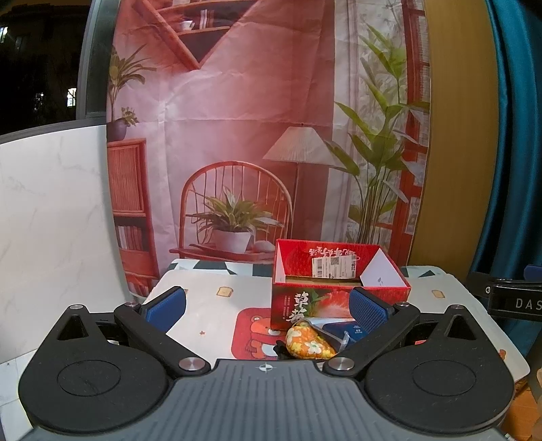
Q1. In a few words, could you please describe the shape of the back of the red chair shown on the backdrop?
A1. A rounded arch

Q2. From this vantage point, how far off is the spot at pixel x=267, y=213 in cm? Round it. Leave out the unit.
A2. 90

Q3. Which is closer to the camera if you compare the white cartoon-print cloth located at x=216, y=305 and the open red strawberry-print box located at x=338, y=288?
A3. open red strawberry-print box

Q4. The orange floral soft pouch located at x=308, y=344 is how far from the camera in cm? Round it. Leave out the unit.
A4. 40

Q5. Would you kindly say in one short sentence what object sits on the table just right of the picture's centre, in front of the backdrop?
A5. It is an open red box.

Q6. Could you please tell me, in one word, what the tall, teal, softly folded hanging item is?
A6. Curtain

